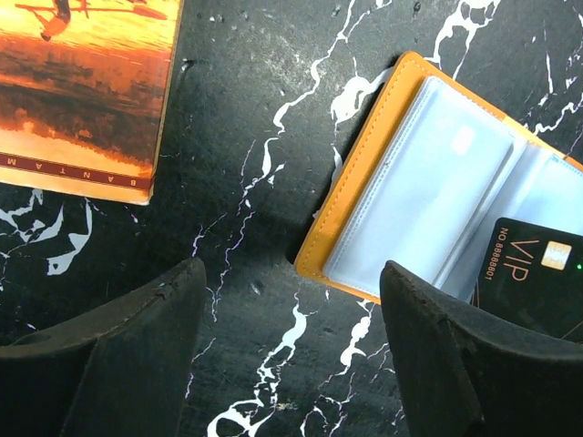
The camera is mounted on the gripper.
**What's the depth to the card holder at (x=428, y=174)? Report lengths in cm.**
16.8 cm or so.

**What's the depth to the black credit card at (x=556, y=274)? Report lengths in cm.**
16.1 cm or so.

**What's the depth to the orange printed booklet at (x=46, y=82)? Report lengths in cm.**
12.1 cm or so.

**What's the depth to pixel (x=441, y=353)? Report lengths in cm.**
8.7 cm or so.

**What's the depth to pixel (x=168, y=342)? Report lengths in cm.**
10.8 cm or so.

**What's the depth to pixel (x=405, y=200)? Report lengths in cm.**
16.9 cm or so.

